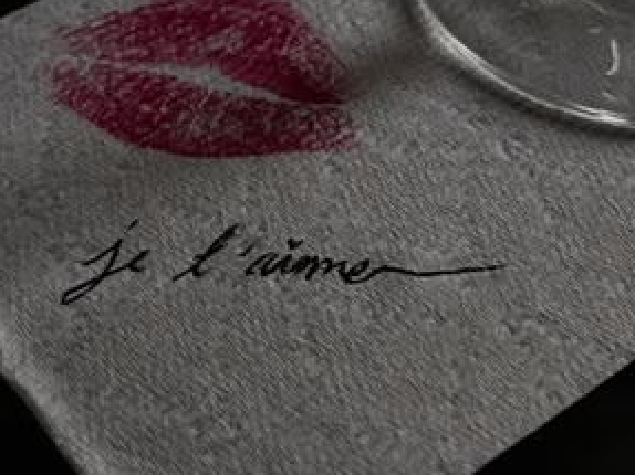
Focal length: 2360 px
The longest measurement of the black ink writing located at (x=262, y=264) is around 6 cm.
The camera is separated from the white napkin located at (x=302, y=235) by 32 cm.
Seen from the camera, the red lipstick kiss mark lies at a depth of 34 cm.
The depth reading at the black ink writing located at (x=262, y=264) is 31 cm.
